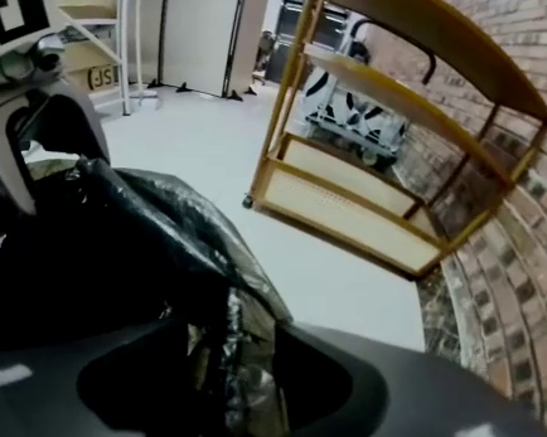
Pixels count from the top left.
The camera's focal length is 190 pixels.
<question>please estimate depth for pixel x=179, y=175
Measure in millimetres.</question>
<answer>Looks like 633 millimetres.</answer>
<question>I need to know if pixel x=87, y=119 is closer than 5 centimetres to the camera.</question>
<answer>no</answer>
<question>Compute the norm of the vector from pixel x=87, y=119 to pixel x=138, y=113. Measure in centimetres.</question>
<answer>Approximately 128.5 centimetres.</answer>
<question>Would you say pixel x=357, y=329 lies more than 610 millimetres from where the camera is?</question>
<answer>no</answer>
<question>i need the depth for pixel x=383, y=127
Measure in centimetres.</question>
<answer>The depth is 112.4 centimetres.</answer>
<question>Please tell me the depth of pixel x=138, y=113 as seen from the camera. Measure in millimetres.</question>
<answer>983 millimetres or so.</answer>
